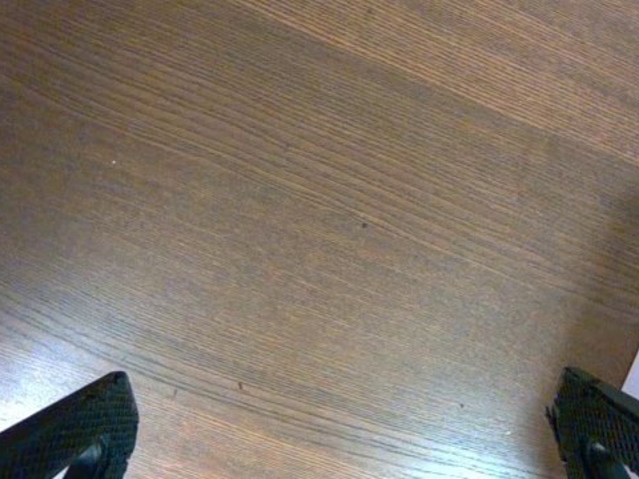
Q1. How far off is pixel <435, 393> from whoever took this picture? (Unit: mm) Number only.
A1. 314

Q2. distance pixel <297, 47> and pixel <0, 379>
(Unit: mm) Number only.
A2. 323

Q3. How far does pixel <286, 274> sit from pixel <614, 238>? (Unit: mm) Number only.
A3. 235

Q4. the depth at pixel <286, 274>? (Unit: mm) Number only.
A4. 310

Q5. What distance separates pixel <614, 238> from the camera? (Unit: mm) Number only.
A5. 293

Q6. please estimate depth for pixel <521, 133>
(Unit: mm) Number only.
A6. 289

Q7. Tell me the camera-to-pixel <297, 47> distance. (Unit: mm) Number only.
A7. 291

